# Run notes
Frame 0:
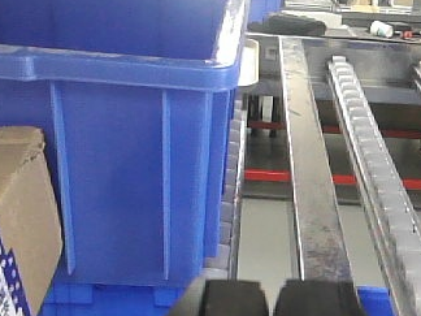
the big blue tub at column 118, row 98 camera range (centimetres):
38
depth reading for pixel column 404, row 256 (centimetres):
53
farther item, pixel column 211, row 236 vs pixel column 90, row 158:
pixel column 211, row 236
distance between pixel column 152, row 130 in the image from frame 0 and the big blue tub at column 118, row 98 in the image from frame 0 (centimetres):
3
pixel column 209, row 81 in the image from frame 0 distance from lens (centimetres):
37
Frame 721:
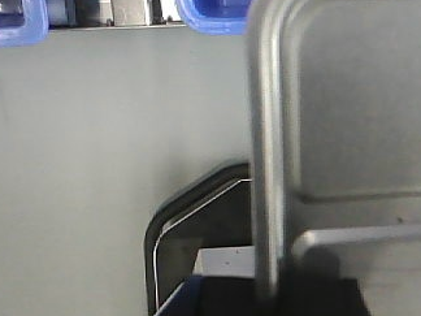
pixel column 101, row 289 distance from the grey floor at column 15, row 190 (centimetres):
21
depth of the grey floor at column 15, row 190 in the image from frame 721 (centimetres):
99
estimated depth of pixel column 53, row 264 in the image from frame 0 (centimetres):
41
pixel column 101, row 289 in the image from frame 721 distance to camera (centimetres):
104
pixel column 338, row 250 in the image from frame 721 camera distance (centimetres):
13
